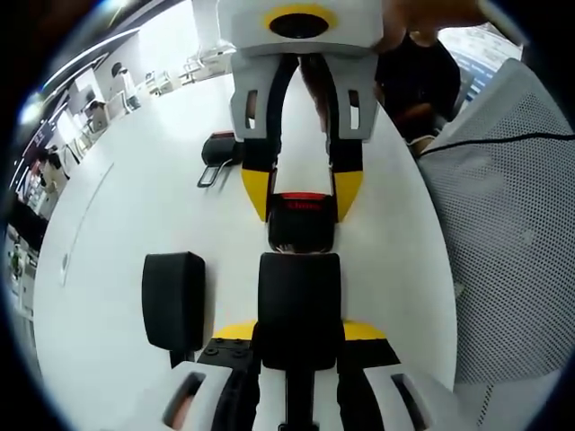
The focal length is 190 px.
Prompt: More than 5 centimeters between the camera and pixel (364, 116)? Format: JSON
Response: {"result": true}

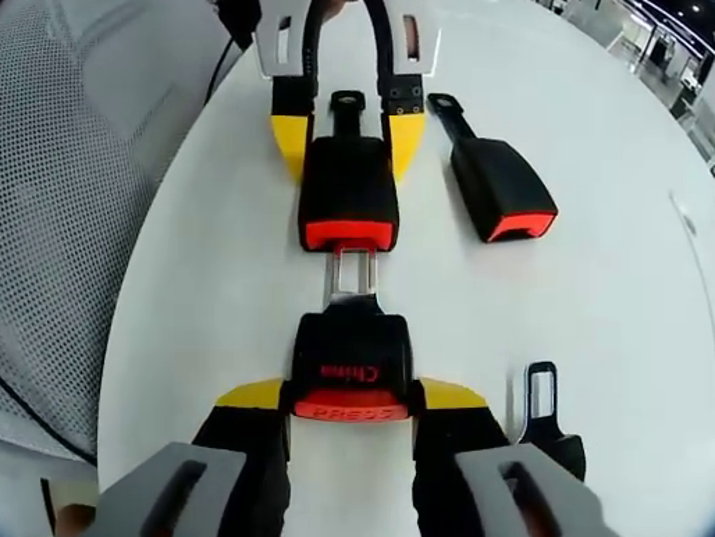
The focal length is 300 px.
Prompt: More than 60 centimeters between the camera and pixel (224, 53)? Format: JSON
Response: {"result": false}

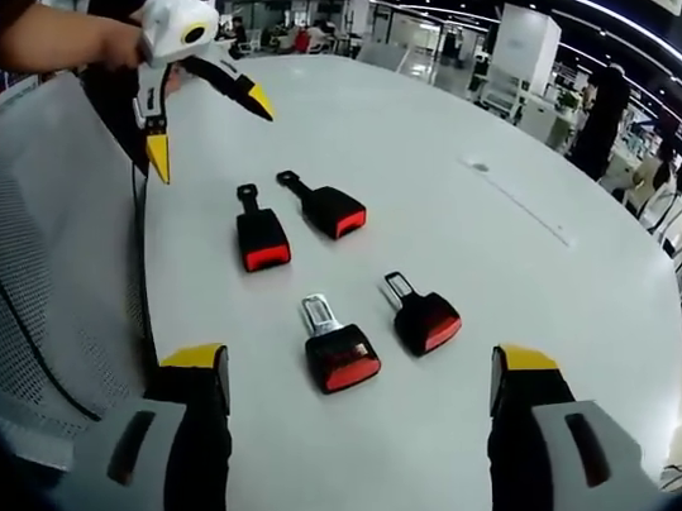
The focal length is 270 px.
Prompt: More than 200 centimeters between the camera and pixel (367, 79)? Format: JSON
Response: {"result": false}

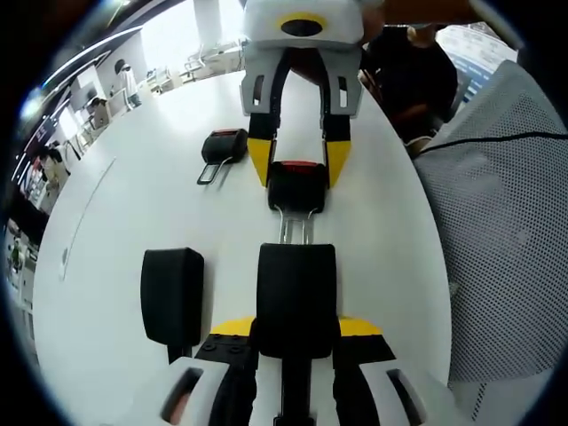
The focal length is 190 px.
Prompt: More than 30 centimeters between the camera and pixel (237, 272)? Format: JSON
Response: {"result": false}

